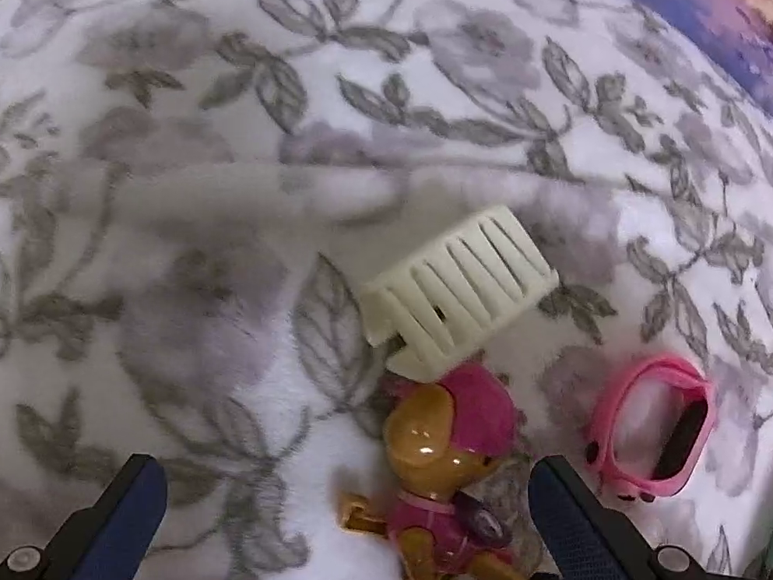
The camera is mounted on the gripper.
Quick check: is the cream comb-like clip narrow enough for fingers that open to 0.06m? (Y/N)
Answer:
Y
Which way across the photo must the pink watch be dragged so that it reaches the cream comb-like clip? Answer right or left.
Answer:
left
In the image, to move the cream comb-like clip to the pup figurine, is the direction down or up?
Answer:
down
Taking the pup figurine as reference, does the pink watch lie to the right or left of it in the picture?
Answer:
right
